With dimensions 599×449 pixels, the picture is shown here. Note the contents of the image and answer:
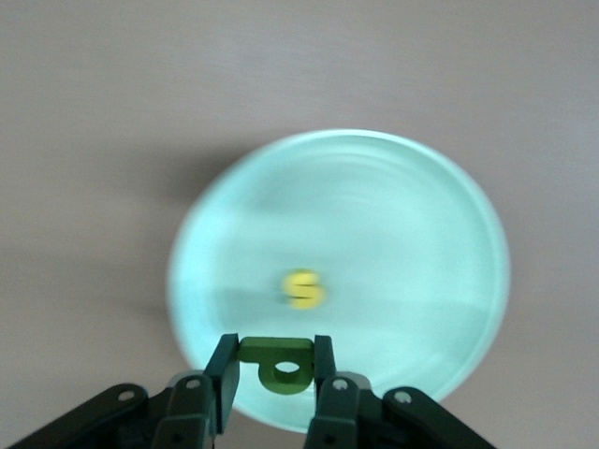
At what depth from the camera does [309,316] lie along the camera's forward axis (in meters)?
0.242

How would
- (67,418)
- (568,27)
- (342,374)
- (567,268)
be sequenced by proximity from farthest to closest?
(567,268) > (568,27) > (342,374) > (67,418)

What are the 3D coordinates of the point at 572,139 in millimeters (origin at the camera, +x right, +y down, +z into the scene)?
(168, -54, 223)

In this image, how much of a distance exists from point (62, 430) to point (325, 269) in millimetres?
161

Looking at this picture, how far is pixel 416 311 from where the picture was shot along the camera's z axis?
0.801 feet

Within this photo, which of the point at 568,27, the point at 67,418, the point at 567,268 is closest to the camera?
the point at 67,418

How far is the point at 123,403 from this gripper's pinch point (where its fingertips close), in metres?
0.072

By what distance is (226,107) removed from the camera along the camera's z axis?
0.208 metres

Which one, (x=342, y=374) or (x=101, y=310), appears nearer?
(x=342, y=374)

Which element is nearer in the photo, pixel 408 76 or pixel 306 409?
pixel 408 76

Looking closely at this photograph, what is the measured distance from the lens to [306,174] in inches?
8.42

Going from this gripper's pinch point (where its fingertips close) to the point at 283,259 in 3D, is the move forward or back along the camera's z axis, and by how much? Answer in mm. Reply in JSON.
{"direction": "forward", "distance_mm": 66}

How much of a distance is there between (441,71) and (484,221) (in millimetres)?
91

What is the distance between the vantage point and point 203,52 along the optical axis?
0.654ft

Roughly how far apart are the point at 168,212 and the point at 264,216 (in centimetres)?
5.9

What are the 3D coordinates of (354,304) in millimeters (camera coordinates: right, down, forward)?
(35, 52, 241)

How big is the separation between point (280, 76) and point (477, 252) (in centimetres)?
15.9

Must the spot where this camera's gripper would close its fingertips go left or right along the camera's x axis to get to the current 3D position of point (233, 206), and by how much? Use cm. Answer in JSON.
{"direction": "left", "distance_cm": 2.9}

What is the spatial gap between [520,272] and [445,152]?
10.1 cm

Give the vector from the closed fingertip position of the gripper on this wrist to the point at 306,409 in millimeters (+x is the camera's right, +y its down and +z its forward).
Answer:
(14, 66, 83)

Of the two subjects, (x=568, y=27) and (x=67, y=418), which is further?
(x=568, y=27)

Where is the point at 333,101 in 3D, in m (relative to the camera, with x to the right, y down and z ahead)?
(0.018, -0.072, 0.210)

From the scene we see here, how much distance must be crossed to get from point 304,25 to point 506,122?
0.133 meters

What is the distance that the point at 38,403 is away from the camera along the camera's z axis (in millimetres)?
252

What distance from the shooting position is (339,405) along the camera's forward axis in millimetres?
106

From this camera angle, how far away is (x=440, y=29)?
20.3cm

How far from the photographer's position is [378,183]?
219mm
